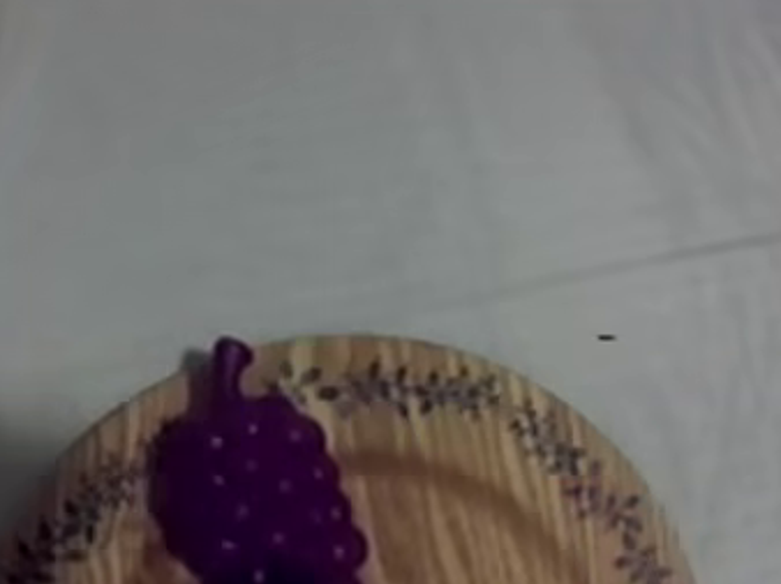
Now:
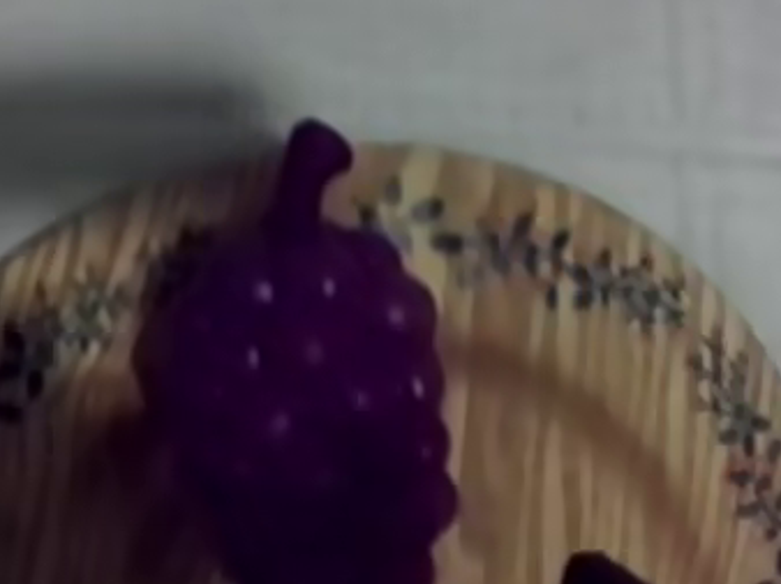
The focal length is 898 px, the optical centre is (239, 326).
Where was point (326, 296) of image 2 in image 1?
[252, 434]
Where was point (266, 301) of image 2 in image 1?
[219, 446]
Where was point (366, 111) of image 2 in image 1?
[261, 324]
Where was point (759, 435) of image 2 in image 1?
[579, 460]
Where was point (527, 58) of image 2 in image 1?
[359, 262]
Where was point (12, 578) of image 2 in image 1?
out of view
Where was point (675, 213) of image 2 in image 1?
[484, 333]
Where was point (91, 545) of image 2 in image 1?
out of view
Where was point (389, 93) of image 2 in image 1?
[273, 309]
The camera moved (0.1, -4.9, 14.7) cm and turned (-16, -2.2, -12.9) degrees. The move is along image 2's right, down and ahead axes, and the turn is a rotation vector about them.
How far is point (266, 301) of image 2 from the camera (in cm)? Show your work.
Same point in image 1: (219, 446)
Lens distortion: small
With the camera's turn undone = (219, 446) rotated by (16, 2.2, 12.9) degrees = (255, 192)
Parallax in y = 192 - 301 = -109 px
Pixels from centre = 192 - 326 = -134 px
Depth = (focal length × move down - pixels from centre × move ahead) / parallax = (898 × (-4.9) - (-134) × 14.7) / (-109) = (-4400.2 - (-1969.8)) / (-109) = -2430.4 / (-109) = 22.3 cm
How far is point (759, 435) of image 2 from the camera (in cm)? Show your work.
Same point in image 1: (579, 460)
Lens distortion: too large to triangulate
Depth ≈ 24.3 cm
